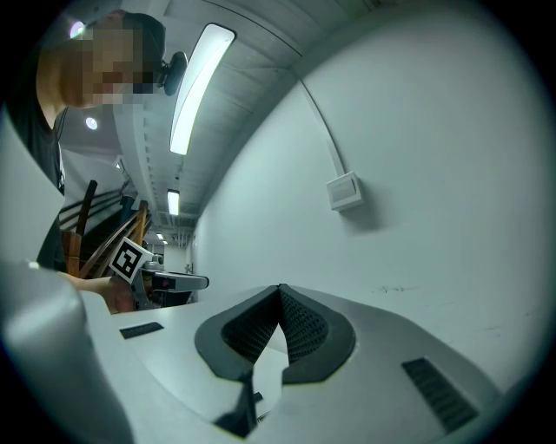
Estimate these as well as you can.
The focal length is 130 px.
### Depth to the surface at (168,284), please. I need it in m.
Maybe 0.185 m.

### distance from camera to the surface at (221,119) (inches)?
Somewhere near 44.7 in.

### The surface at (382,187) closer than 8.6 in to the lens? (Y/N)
N

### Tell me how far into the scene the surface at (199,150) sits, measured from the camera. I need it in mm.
About 1486 mm from the camera.

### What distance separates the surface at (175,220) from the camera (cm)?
Maybe 324.6 cm.

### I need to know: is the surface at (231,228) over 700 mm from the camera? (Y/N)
Y

